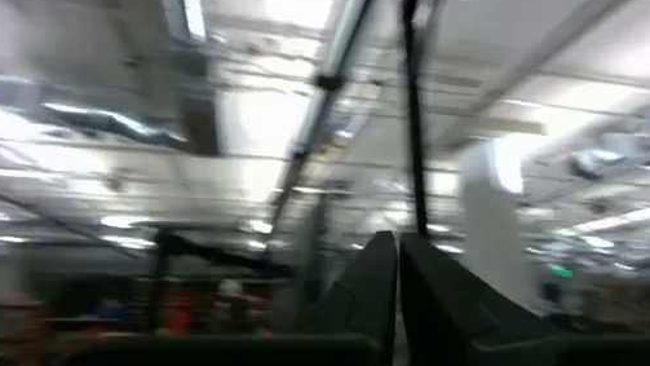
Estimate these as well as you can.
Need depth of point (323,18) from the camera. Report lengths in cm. Estimated at 232.3 cm.
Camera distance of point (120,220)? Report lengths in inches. It's 190.9 in away.
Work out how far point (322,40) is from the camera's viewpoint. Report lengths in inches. Close to 97.3 in.
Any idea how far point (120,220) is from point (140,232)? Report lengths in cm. About 24.8 cm apart.
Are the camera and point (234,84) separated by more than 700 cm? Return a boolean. False
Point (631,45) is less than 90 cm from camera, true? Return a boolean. False
